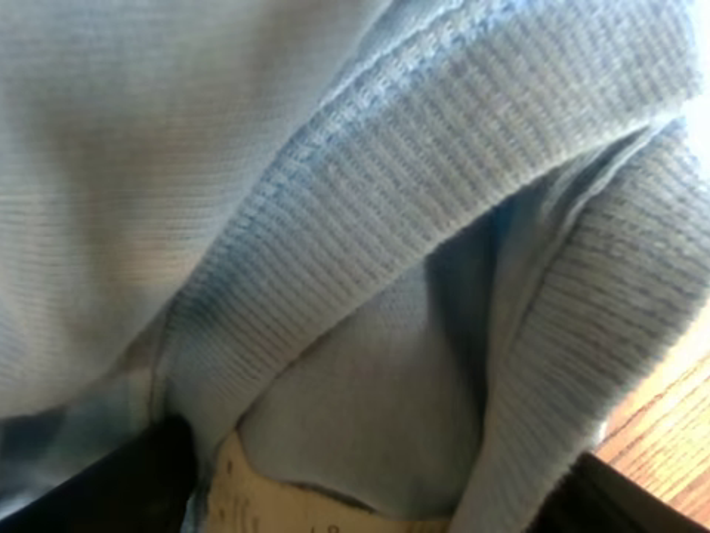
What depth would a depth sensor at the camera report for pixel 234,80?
63 millimetres

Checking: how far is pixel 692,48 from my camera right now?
62 millimetres

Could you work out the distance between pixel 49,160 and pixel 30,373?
34 millimetres

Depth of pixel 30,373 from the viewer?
76 millimetres

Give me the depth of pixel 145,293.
72 millimetres

